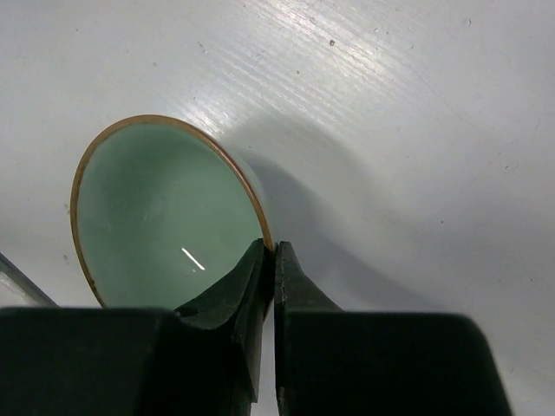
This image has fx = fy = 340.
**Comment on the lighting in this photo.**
The light is soft and somewhat dim, with a faint sheen and a soft shadow on the white surface.

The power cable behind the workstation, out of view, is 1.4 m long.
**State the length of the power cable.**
1.4 m

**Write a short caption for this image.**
A dark gripper pinches the brown rim of a pale green vessel.

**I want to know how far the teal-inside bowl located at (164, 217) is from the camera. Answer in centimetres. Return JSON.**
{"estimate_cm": 20.1}

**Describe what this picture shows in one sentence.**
A dark gripper is closed on the rim of a pale green cup or bowl with a brown edge, above a white surface.

